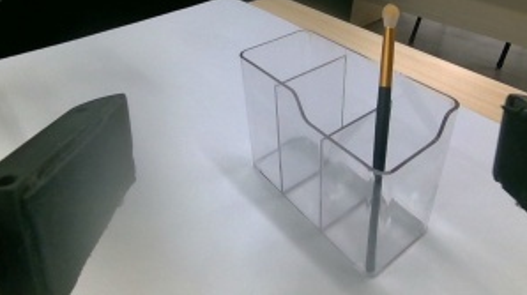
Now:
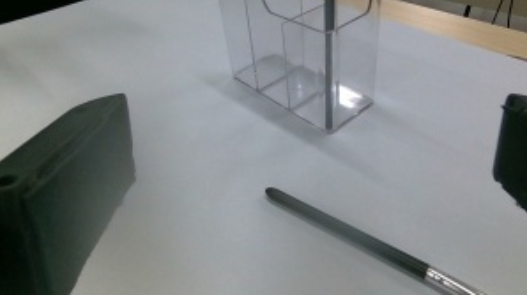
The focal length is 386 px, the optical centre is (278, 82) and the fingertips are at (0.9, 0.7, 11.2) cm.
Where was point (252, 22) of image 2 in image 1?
[281, 114]
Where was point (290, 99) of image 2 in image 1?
[322, 213]
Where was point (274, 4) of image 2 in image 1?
[312, 109]
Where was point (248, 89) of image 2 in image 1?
[270, 187]
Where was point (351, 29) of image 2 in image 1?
[412, 163]
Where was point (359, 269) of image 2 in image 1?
out of view
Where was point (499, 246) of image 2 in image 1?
out of view
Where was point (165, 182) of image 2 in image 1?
out of view
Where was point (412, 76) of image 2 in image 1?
[475, 190]
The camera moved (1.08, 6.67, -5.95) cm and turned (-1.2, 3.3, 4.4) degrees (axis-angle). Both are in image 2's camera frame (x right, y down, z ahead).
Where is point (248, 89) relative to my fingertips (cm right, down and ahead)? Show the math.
Same point in image 1: (270, 187)
Lens distortion: small
Without the rotation = (270, 187) rotated by (1.2, -3.3, -4.4) degrees = (256, 180)
Shift in y = 180 - 89 = 91 px
Pixels from centre = 180 - 82 = 98 px
Depth = (focal length × move down - pixels from centre × move ahead) / shift = (386 × 6.67 - 98 × (-5.95)) / 91 = (2574.62 - (-583.1)) / 91 = 3157.72 / 91 = 34.7 cm
Right of the camera = (x - centre x) × depth / focal length = (248 - 278) × 34.7 / 386 = -2.7 cm
Down from the camera = (y - centre y) × depth / focal length = (89 - 82) × 34.7 / 386 = 0.6 cm
From the fingertips = (right, down, depth) - fingertips = (-2.7, 0.6, 34.7) - (0.9, 0.7, 11.2) = (-3.6, -0.1, 23.5) cm
If I closed now, would that point be between the fingertips? no
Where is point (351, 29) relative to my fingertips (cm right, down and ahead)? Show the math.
Same point in image 1: (412, 163)
Lens distortion: small
Without the rotation = (412, 163) rotated by (1.2, -3.3, -4.4) degrees = (392, 144)
Shift in y = 144 - 29 = 115 px
Pixels from centre = 144 - 82 = 62 px
Depth = (focal length × move down - pixels from centre × move ahead) / shift = (386 × 6.67 - 62 × (-5.95)) / 115 = (2574.62 - (-368.9)) / 115 = 2943.52 / 115 = 25.6 cm
Right of the camera = (x - centre x) × depth / focal length = (351 - 278) × 25.6 / 386 = 4.8 cm
Down from the camera = (y - centre y) × depth / focal length = (29 - 82) × 25.6 / 386 = -3.5 cm
From the fingertips = (right, down, depth) - fingertips = (4.8, -3.5, 25.6) - (0.9, 0.7, 11.2) = (3.9, -4.2, 14.4) cm
If I closed now, would that point be between the fingertips? no
